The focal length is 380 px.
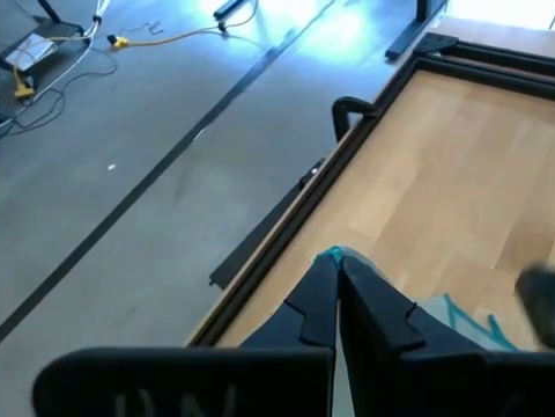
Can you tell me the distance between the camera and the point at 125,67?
8.323 feet

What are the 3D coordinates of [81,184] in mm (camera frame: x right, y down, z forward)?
(-987, -119, 1962)

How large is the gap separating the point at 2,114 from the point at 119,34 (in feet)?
3.144

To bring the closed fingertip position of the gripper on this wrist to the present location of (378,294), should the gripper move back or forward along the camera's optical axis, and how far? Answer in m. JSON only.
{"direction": "back", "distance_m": 0.031}

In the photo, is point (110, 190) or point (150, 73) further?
point (150, 73)

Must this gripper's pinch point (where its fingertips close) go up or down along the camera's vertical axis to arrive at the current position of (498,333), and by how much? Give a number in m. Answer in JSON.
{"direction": "down", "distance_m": 0.115}

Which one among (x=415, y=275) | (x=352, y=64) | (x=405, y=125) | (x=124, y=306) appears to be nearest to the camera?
(x=415, y=275)

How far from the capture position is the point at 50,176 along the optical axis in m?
2.056

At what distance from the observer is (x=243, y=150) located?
6.015 ft

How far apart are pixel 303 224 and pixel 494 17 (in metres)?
0.628

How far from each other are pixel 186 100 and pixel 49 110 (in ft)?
3.066

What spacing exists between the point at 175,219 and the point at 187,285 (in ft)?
1.124

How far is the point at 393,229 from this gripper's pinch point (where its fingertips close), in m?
0.405

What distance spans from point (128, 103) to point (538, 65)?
2189 mm

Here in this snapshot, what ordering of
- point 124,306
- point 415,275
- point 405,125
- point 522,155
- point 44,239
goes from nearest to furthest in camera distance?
point 415,275 < point 522,155 < point 405,125 < point 124,306 < point 44,239

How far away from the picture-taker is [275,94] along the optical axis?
2.029 metres

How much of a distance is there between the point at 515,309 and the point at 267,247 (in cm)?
30.6

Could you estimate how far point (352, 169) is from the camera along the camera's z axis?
0.566 metres

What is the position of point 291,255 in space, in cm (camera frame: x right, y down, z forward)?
(2.0, 6.3, 50.7)

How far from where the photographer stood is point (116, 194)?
1.864 metres

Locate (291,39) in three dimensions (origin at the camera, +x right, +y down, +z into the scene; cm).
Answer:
(9.2, -103.5, 230.8)

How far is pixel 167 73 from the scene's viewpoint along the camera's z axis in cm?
239.2

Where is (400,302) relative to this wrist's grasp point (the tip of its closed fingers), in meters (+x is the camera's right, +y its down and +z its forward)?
(0.006, -0.001, -0.035)

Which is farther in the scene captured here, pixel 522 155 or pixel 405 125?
pixel 405 125

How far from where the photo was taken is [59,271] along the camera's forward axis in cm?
167.0

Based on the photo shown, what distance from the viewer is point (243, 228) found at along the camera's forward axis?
1551 mm

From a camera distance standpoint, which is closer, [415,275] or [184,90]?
[415,275]
